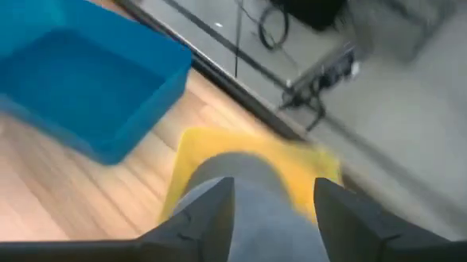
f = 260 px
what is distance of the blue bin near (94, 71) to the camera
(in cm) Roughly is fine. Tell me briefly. Maybe 38cm.
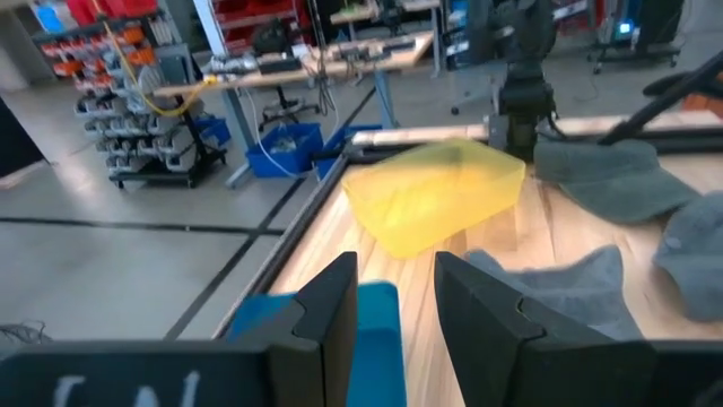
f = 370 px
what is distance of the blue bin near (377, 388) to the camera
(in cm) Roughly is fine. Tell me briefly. Maybe 38cm.
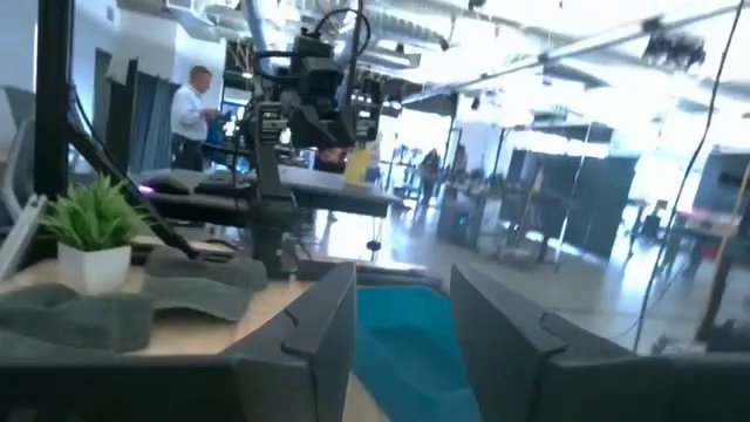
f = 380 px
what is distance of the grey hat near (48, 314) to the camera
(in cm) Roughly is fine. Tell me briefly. Maybe 39cm.
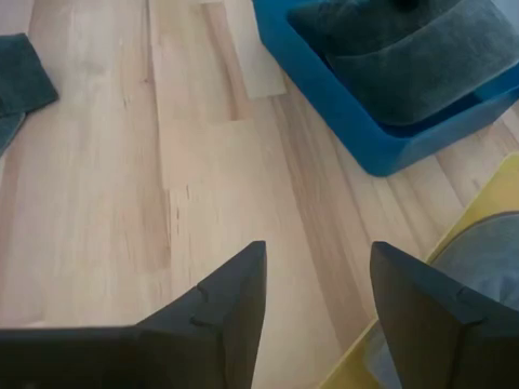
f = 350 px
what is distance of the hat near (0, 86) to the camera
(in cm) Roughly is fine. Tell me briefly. Maybe 32cm.
